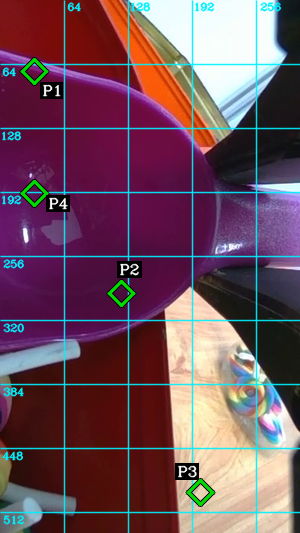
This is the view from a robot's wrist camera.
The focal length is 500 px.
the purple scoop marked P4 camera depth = 11.0 cm
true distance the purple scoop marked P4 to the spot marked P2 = 2.9 cm
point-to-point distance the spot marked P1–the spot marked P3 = 20.0 cm
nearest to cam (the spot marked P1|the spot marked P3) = The spot marked P1
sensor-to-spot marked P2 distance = 11.0 cm
